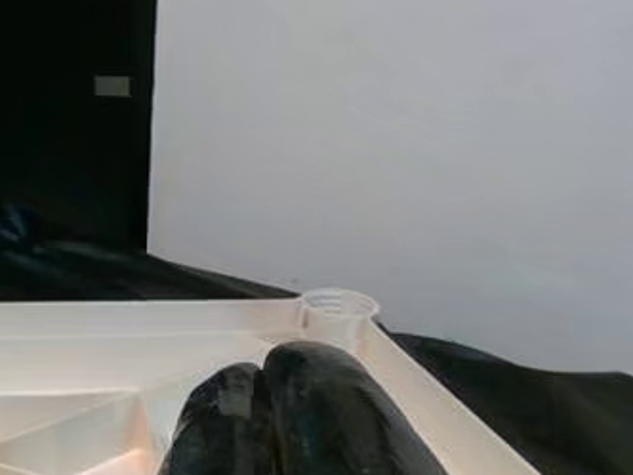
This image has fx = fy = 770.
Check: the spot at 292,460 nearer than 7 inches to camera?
Yep.
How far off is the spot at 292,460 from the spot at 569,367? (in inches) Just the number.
23.0
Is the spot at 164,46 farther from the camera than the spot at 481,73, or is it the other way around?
spot at 164,46
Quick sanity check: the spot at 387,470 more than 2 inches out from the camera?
Yep.
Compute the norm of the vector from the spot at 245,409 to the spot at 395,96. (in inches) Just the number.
24.6
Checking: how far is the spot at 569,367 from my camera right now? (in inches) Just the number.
24.3
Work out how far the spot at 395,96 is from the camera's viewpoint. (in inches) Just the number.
27.0
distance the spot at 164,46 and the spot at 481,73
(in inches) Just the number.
13.4
